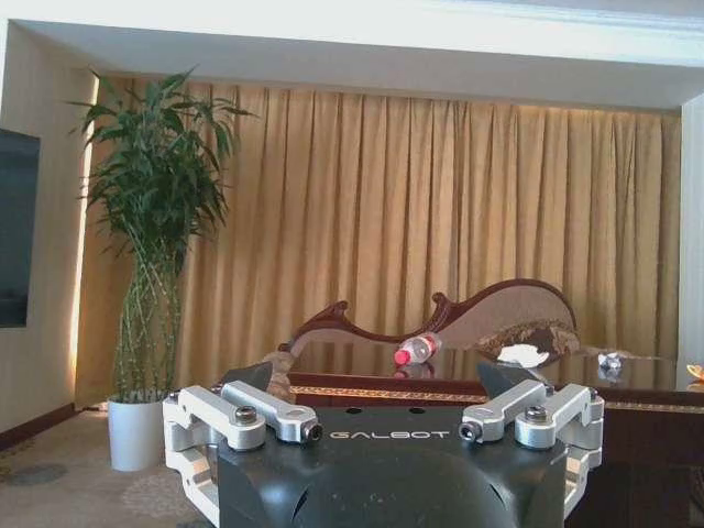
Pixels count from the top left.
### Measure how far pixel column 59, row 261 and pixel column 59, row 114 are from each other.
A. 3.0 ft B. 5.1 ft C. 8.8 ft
A

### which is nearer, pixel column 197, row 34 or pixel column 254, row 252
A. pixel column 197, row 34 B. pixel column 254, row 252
A

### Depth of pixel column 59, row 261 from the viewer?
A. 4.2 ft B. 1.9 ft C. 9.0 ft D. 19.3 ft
C

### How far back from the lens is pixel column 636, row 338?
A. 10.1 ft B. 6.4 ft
A

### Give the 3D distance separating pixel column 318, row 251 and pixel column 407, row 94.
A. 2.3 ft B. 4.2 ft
B

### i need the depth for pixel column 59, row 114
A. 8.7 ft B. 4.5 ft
A

